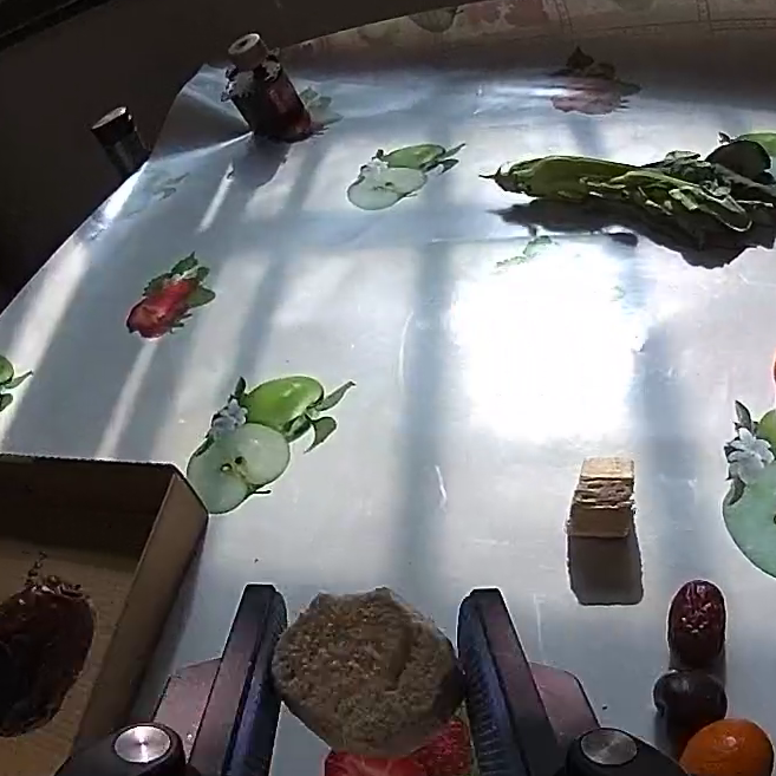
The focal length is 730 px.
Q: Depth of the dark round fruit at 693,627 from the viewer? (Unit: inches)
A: 8.7in
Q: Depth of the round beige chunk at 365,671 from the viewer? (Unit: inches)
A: 4.0in
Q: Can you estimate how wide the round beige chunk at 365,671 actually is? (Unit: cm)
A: 2.7cm
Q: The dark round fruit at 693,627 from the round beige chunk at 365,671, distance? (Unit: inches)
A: 6.6in
